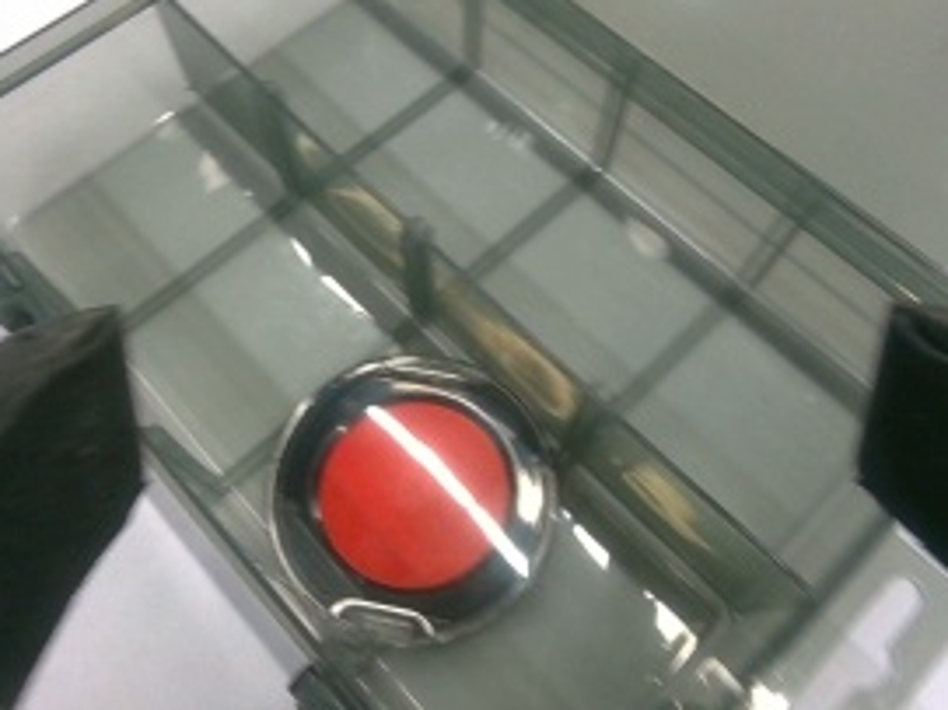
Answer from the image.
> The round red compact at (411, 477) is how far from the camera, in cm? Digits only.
16.1
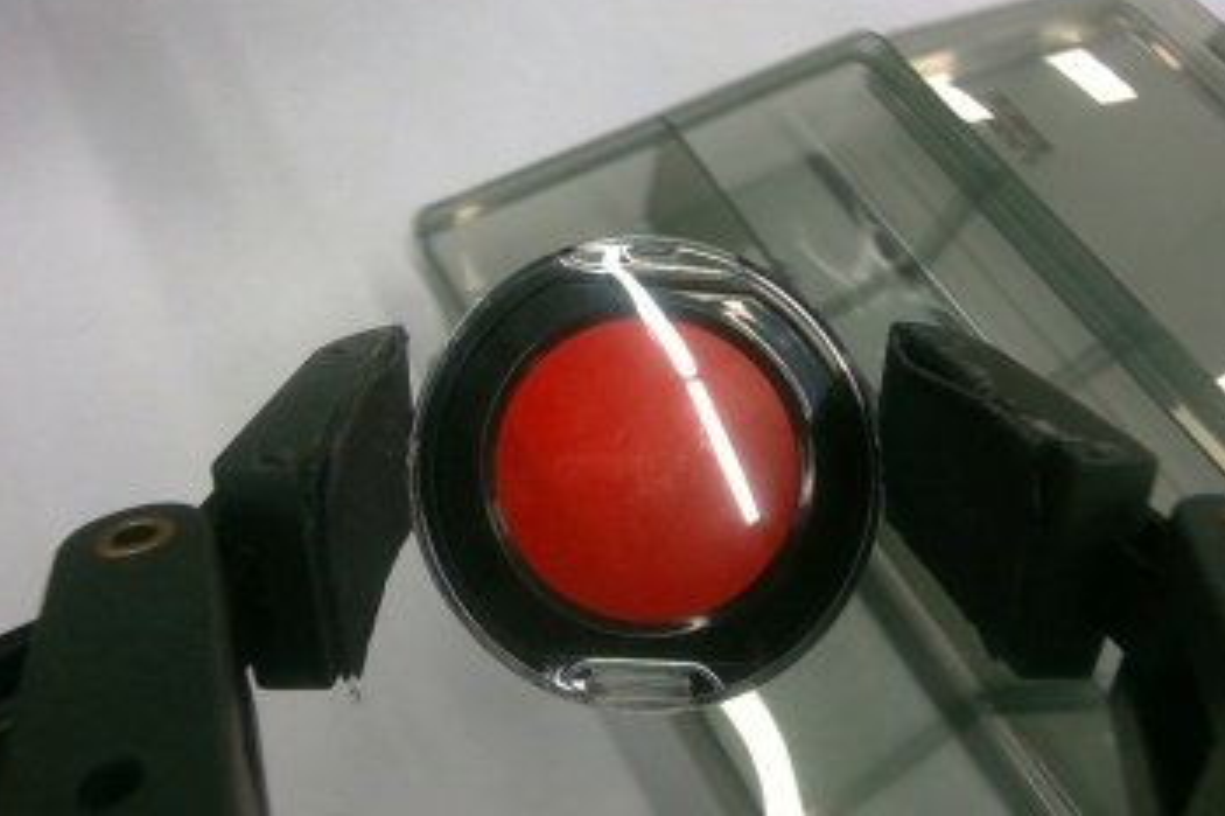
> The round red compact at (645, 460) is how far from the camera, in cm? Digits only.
8.6
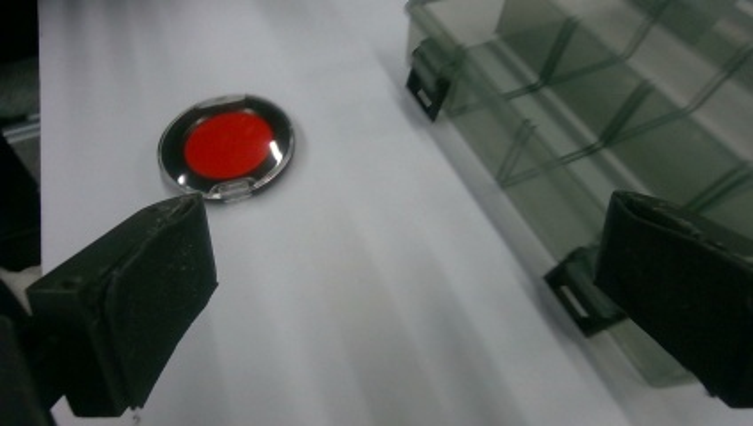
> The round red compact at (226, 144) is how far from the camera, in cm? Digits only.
17.8
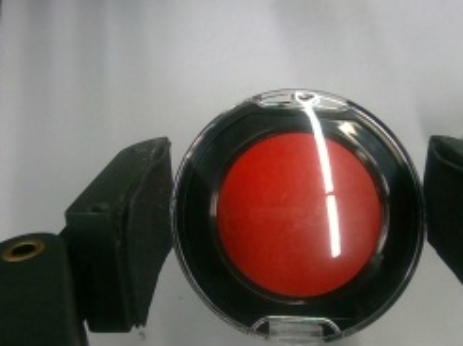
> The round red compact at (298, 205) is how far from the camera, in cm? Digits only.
8.6
